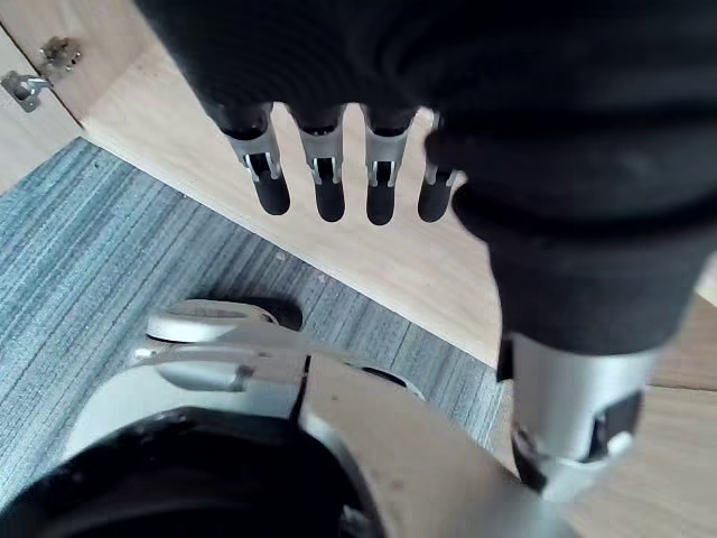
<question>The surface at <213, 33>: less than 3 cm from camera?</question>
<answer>no</answer>
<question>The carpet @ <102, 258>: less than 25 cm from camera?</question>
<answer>no</answer>
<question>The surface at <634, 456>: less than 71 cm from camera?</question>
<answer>yes</answer>
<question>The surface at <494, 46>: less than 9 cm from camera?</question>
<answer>yes</answer>
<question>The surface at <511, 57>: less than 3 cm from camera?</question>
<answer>no</answer>
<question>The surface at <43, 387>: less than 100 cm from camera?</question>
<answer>yes</answer>
